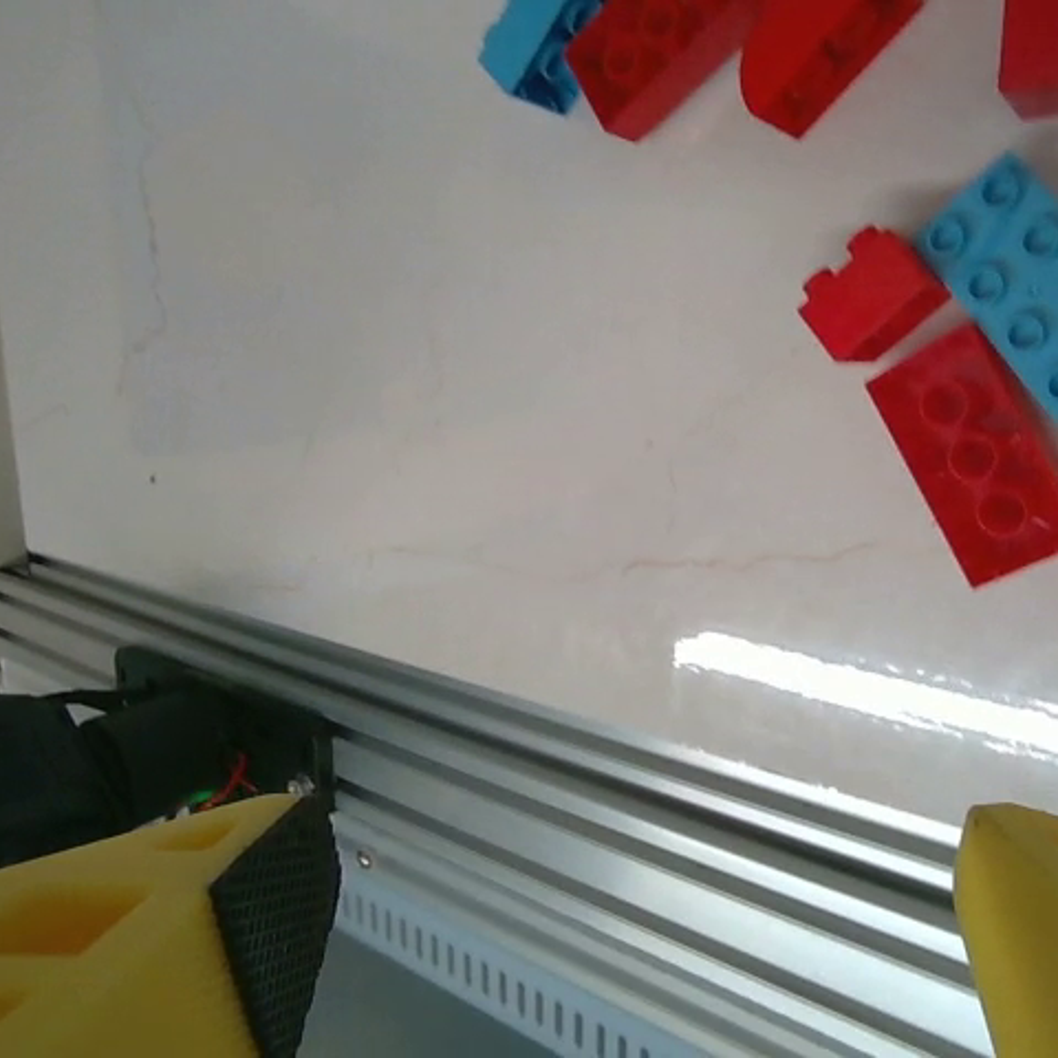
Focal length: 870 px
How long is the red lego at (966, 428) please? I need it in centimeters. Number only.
6.2
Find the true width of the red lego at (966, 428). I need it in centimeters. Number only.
3.4
